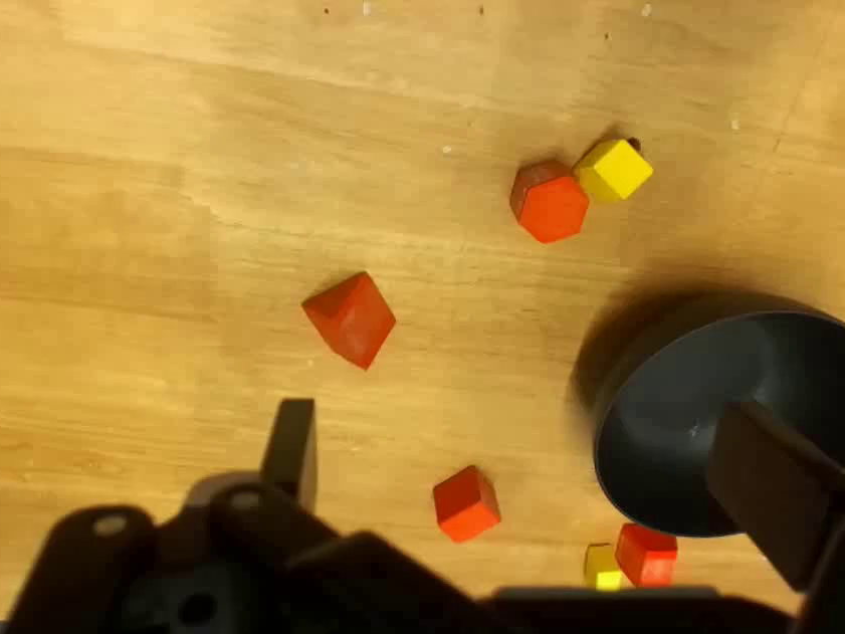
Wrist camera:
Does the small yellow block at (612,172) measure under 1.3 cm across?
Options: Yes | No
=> No
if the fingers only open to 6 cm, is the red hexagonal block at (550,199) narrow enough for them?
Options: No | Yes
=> Yes
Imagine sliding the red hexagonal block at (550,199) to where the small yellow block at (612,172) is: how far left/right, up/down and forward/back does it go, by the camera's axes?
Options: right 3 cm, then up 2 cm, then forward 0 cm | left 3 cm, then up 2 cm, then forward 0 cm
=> right 3 cm, then up 2 cm, then forward 0 cm
